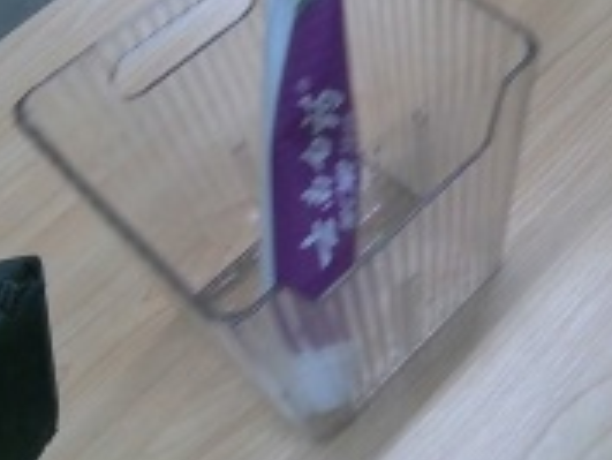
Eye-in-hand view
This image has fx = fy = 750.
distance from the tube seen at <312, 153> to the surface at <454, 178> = 0.042 metres
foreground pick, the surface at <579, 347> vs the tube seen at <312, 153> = the tube seen at <312, 153>
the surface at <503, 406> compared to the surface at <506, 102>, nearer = the surface at <506, 102>
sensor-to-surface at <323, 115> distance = 0.211 metres
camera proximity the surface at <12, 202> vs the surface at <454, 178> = the surface at <454, 178>
